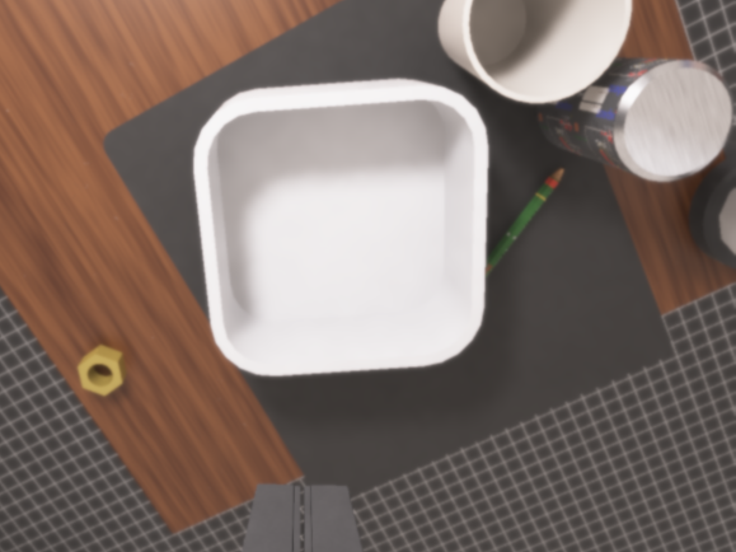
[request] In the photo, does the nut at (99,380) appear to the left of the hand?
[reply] yes
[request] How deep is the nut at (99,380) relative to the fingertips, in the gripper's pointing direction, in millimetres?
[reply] About 346 mm along the axis.
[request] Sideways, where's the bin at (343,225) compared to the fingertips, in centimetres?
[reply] Looks like 3.3 cm to the right.
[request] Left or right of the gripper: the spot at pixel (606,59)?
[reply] Should be right.
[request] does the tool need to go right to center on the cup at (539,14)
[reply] yes
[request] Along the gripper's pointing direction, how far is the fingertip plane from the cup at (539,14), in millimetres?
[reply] 343 mm more.
